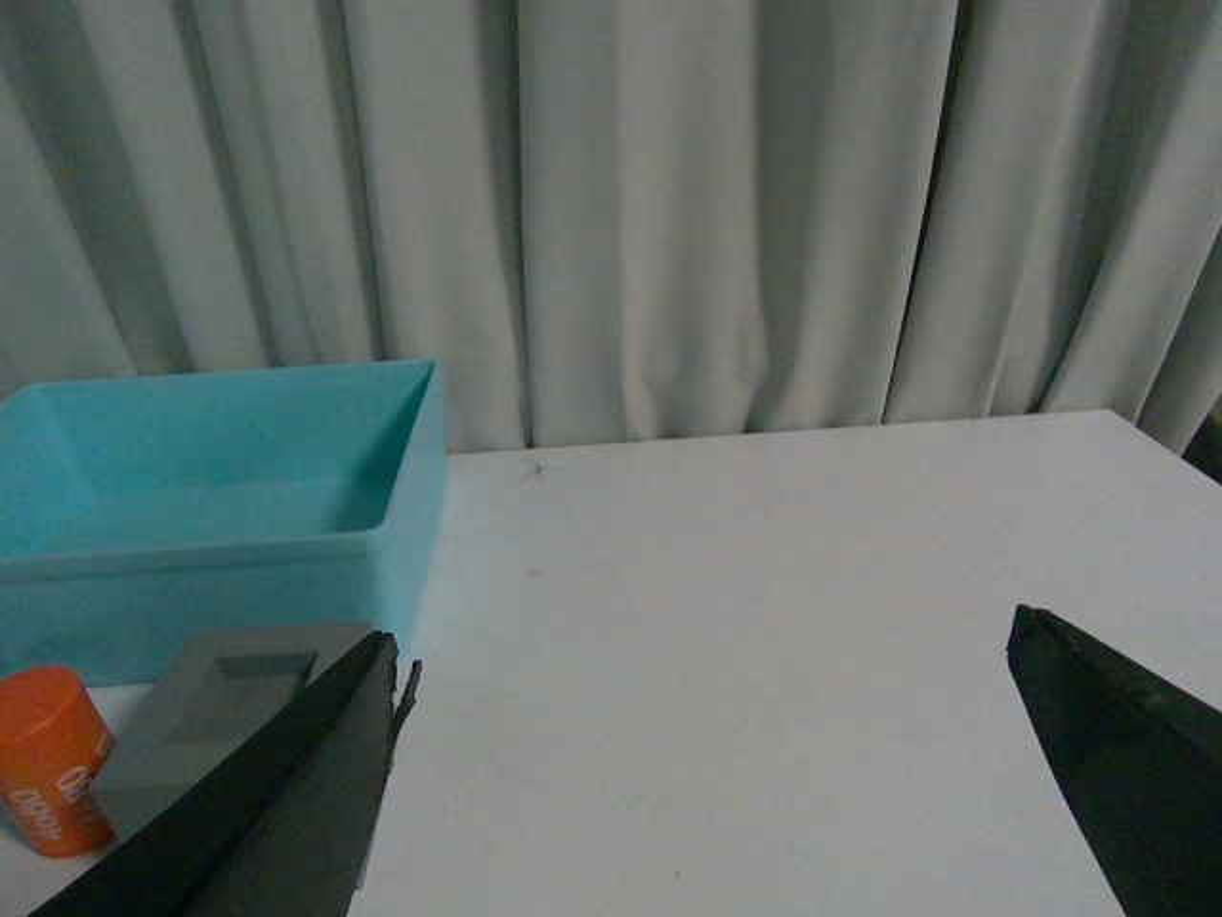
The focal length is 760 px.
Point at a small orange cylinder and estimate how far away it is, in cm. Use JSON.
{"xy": [58, 744], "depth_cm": 33.5}
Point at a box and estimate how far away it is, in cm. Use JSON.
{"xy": [260, 497], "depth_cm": 62.7}
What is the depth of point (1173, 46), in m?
0.55
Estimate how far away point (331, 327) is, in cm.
60.0
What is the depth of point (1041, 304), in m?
0.67
